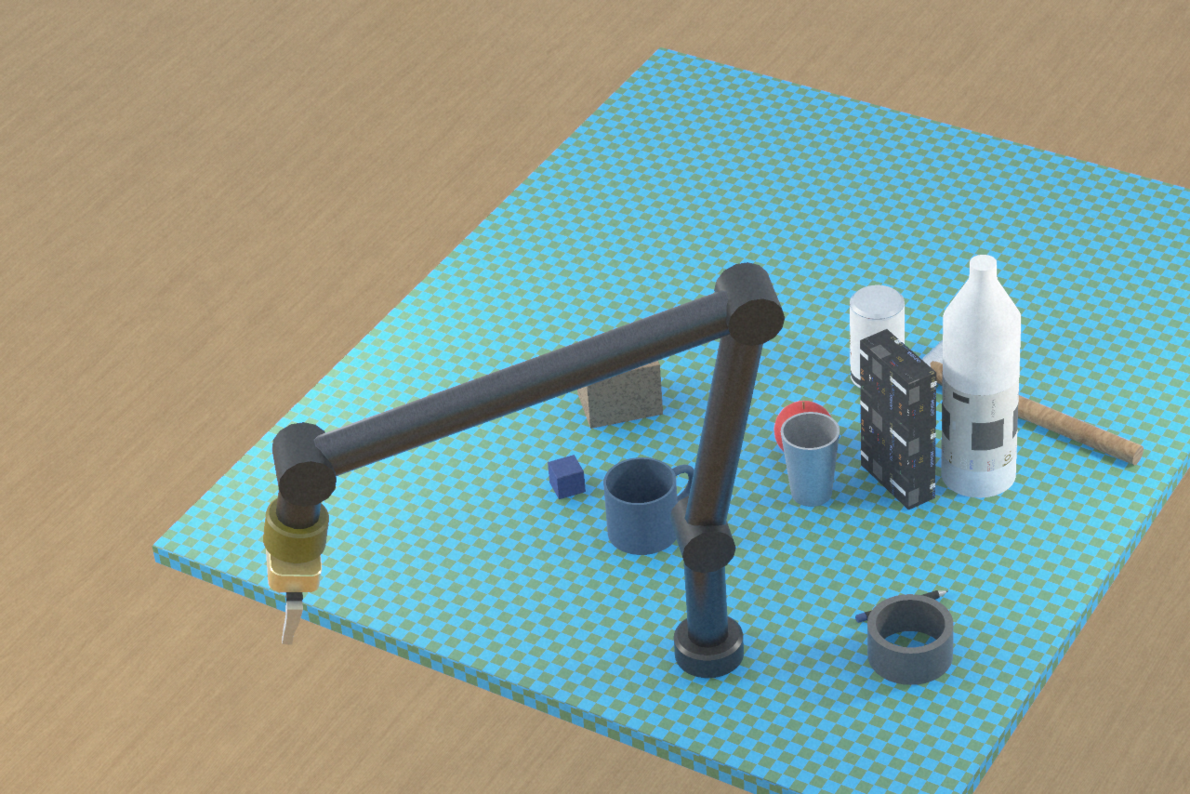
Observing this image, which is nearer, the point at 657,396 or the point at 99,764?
the point at 657,396

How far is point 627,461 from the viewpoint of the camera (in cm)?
347.8

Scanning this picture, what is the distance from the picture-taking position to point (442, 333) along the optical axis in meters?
3.816

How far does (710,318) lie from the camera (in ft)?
9.870

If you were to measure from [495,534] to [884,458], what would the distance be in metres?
0.465

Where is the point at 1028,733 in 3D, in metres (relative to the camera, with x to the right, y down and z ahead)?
(0.650, 0.504, 4.473)

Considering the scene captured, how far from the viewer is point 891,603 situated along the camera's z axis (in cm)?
330.5

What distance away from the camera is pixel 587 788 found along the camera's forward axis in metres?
4.442

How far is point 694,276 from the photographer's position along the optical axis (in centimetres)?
387.5

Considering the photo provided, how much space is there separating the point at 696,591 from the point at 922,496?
38.6cm

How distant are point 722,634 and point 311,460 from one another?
55.6 centimetres

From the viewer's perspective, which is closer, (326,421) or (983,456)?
(983,456)

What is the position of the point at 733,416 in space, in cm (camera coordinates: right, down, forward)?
(14.4, 2.1, 309.0)

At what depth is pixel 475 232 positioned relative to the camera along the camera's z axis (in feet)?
13.063

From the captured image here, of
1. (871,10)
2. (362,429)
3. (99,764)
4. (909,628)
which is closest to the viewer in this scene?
(362,429)

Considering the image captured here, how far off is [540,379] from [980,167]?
1.204 metres

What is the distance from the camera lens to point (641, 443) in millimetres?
3621

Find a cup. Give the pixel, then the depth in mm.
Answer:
[811,456], 3452 mm

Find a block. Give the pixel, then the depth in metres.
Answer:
(566, 477), 3.533 metres
